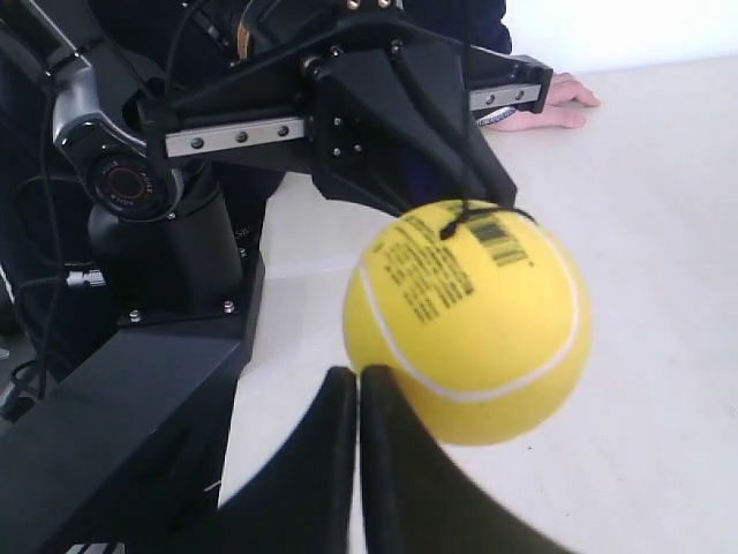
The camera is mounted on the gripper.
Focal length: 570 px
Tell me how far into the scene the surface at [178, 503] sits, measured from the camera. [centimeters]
about 38.8 cm
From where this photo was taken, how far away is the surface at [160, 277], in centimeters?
about 42.0 cm
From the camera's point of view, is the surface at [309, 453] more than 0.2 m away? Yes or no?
no
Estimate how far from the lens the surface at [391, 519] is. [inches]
about 2.6 in
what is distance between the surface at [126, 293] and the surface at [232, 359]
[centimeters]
about 9.7 cm
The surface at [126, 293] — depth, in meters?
about 0.434 m
